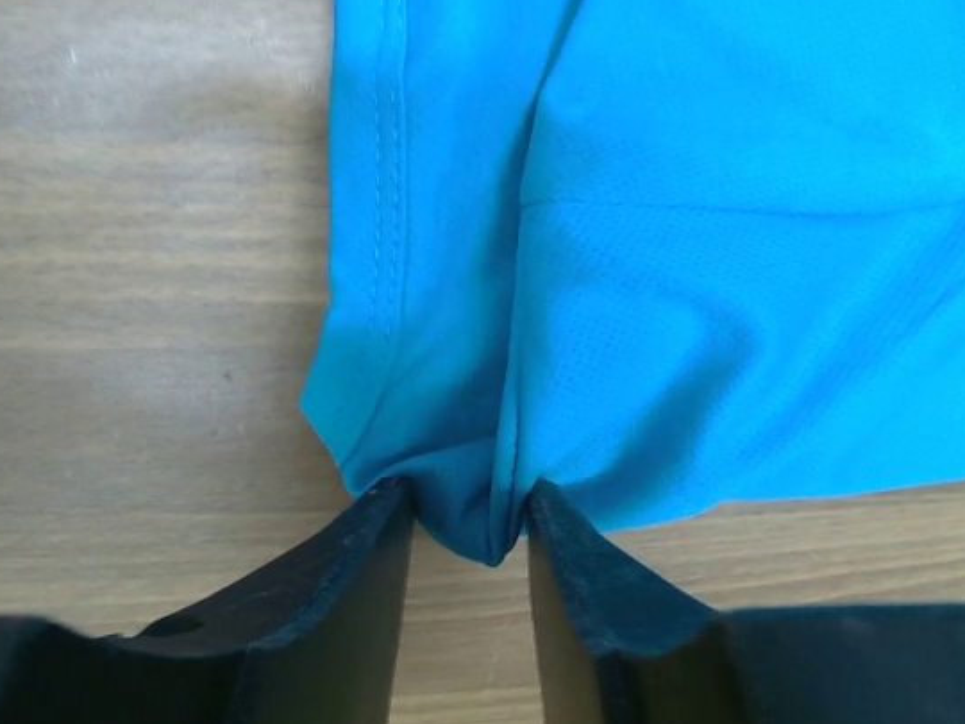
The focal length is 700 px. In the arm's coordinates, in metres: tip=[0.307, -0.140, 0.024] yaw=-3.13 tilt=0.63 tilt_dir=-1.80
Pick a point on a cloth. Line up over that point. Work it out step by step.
Cloth: at (687, 245)
Where the gripper would land: (467, 491)
Error right in the image ≈ 0.046 m
Error up in the image ≈ 0.050 m
Image right, in the arm's axes = (cos(yaw), sin(yaw)) = (cos(-3.13), sin(-3.13)) = (-1.000, -0.012)
Image up, in the arm's axes = (-sin(yaw), cos(yaw)) = (0.012, -1.000)
Move = error right * image right + error up * image up = 0.046 * (-1.000, -0.012) + 0.050 * (0.012, -1.000) = (-0.045, -0.051) m
Target = tip + move = (0.307, -0.140) + (-0.045, -0.051) = (0.262, -0.191) m
Distance to move = sqrt((-0.045)^2 + (-0.051)^2) = 0.068 m
Already lined up (within 0.02 m)? 0.068 >= 0.02, so no
